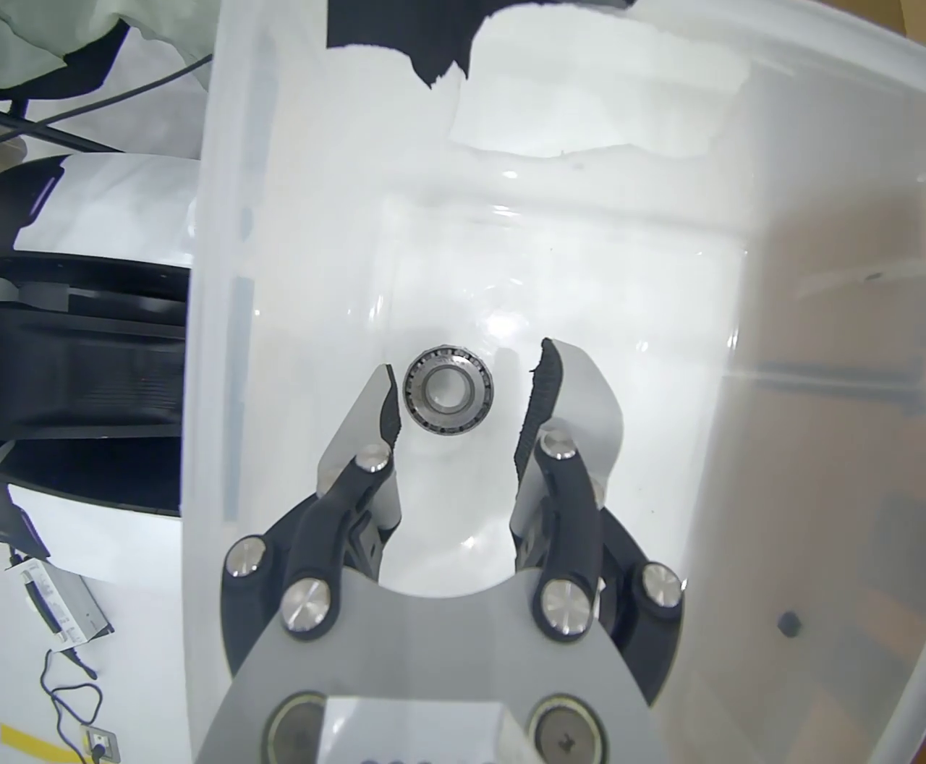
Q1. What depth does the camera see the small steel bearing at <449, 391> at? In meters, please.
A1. 0.145 m

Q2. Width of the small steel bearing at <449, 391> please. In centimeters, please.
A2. 3.7 cm

